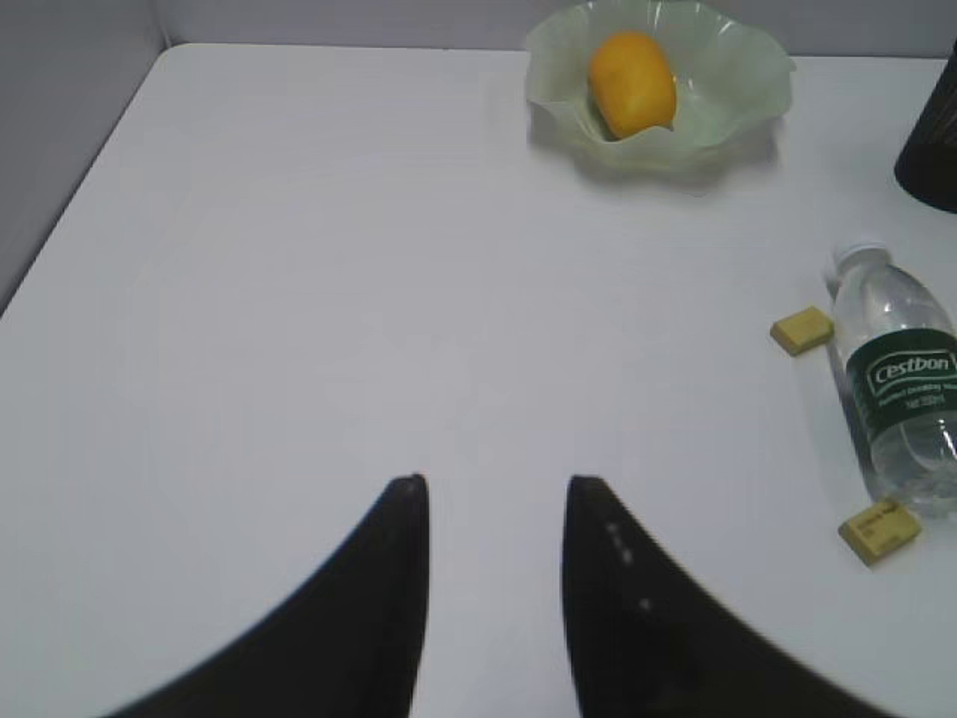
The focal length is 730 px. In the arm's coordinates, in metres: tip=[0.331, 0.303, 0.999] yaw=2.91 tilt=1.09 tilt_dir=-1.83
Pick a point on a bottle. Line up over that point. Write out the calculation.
Bottle: at (897, 397)
Where the gripper would land: below the image
Gap right in the image ≈ 0.215 m
Gap up in the image ≈ 0.168 m
Image right, in the arm's axes = (cos(yaw), sin(yaw)) = (cos(2.91), sin(2.91)) = (-0.973, 0.230)
Image up, in the arm's axes = (-sin(yaw), cos(yaw)) = (-0.230, -0.973)
Move = gap right × image right + gap up × image up = 0.215 × (-0.973, 0.230) + 0.168 × (-0.230, -0.973) = (-0.248, -0.114) m
Goal = tip + move = (0.331, 0.303) + (-0.248, -0.114) = (0.083, 0.189) m
Length of the move = √((-0.248)² + (-0.114)²) = 0.273 m
Lined up already (within 0.02 m)? 0.273 ≥ 0.02, so no
